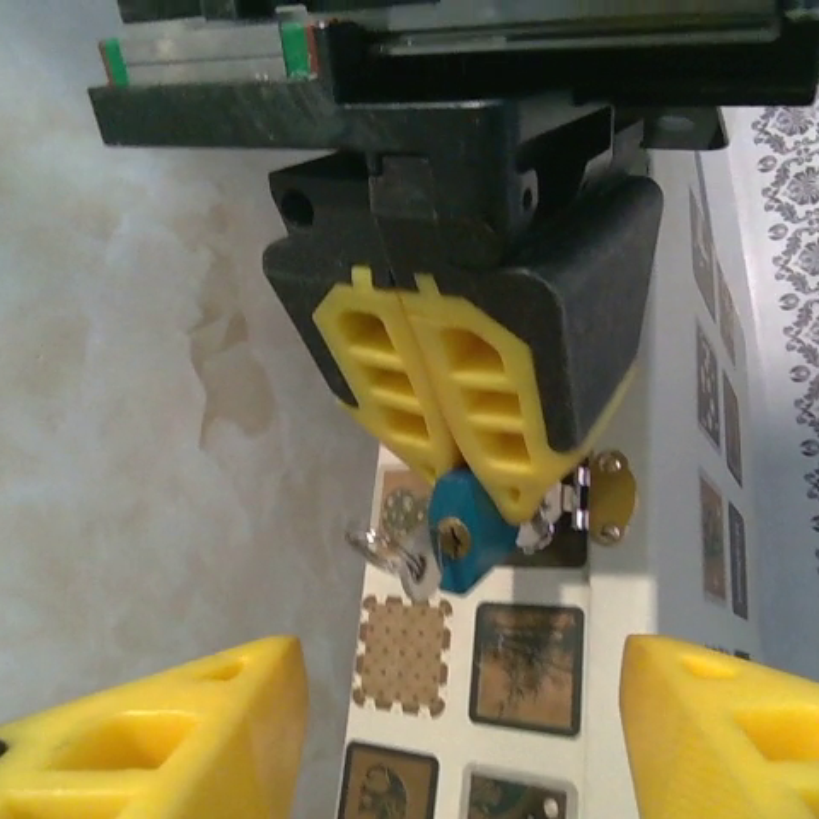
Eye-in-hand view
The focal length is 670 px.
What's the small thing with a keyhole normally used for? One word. Locking
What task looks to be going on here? A gripper is handling the padlock at the latch of the decorated box, likely to put it on or take it off.
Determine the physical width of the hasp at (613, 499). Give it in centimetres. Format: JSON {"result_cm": 1.0}
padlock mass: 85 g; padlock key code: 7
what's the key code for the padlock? Key code 7
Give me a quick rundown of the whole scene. A black gripper with yellow fingers is holding a blue padlock with keys in front of a pale box that has brown pictures on it and a metal latch. Two more yellow fingertips show at the bottom corners. There's a mottled pale surface on the left and a white area with a dark ornate pattern at the top right.
